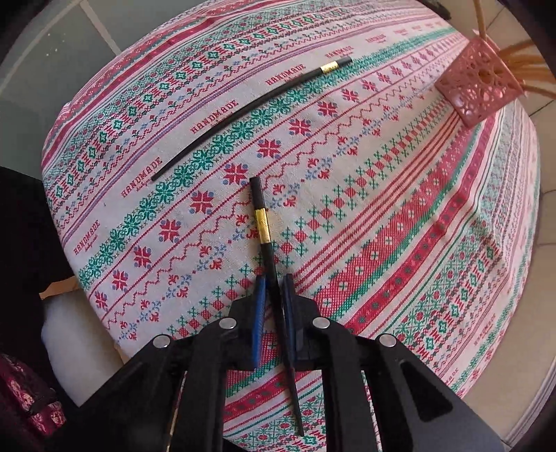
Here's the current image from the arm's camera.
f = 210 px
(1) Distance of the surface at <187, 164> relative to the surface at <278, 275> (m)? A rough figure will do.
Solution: 0.09
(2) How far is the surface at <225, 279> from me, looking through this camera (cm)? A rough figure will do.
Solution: 12
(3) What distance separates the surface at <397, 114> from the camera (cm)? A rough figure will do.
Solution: 13
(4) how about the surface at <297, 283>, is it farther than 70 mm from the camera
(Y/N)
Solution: Y
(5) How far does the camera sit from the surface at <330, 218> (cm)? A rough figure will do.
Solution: 12
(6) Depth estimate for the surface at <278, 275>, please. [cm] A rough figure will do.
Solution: 12
